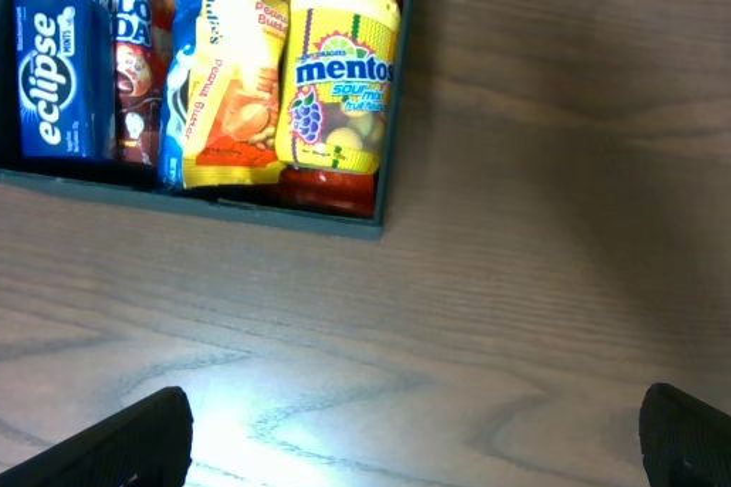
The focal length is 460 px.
(1) What move in the gripper's own frame would carry the fingertips to the yellow packet at pixel <342, 44>?
A: left 0.032 meters, down 0.071 meters and forward 0.164 meters
B: right 0.032 meters, up 0.071 meters and forward 0.164 meters
C: right 0.032 meters, down 0.071 meters and forward 0.164 meters
D: left 0.032 meters, up 0.071 meters and forward 0.164 meters
Solution: D
(2) What move in the gripper's own frame would carry the fingertips to the blue mint packet at pixel <64, 44>?
A: right 0.167 meters, up 0.071 meters and forward 0.169 meters
B: right 0.167 meters, down 0.071 meters and forward 0.169 meters
C: left 0.167 meters, up 0.071 meters and forward 0.169 meters
D: left 0.167 meters, down 0.071 meters and forward 0.169 meters
Solution: C
